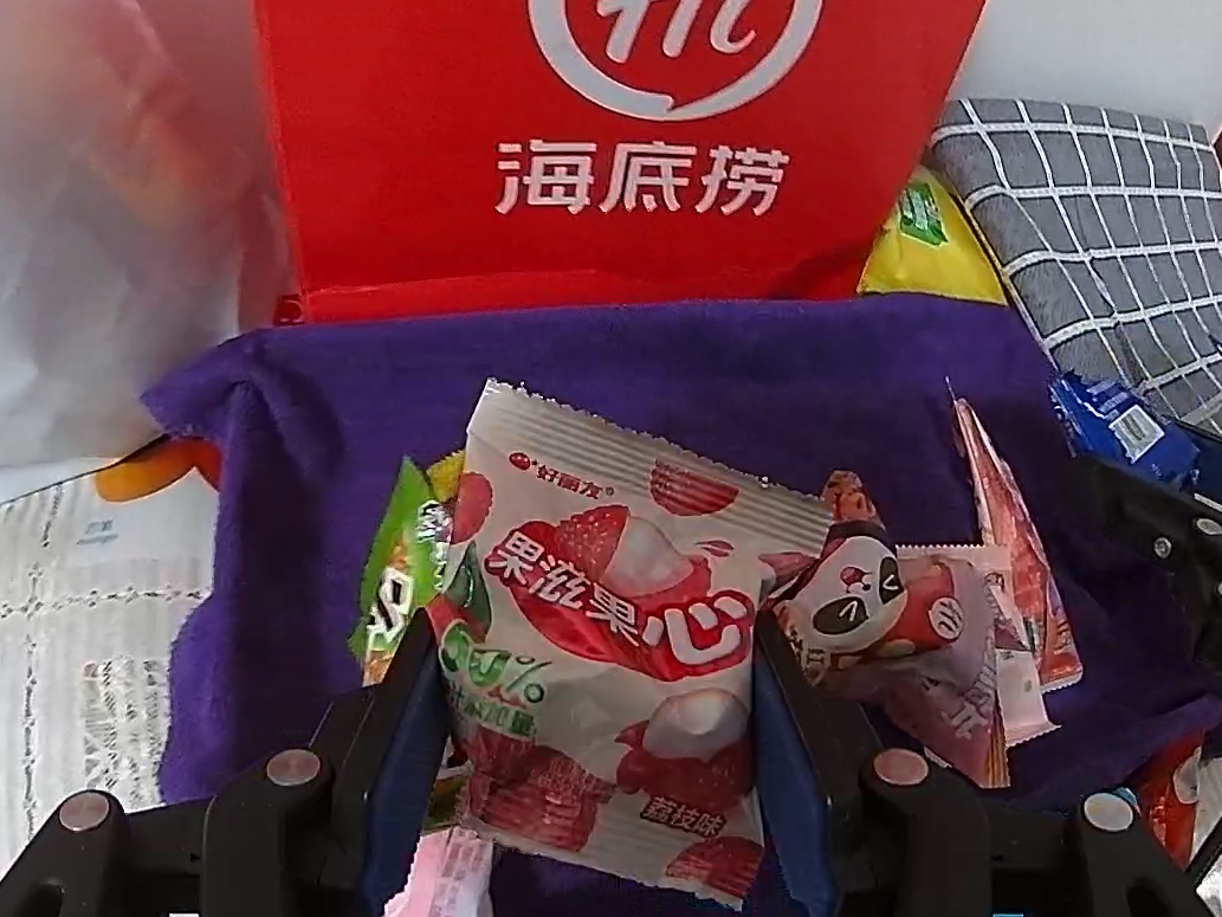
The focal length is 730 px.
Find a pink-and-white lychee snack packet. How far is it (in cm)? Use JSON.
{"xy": [596, 612], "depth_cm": 10.6}
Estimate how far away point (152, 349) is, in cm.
20.1
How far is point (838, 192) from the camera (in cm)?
23.9
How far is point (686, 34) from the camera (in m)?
0.18
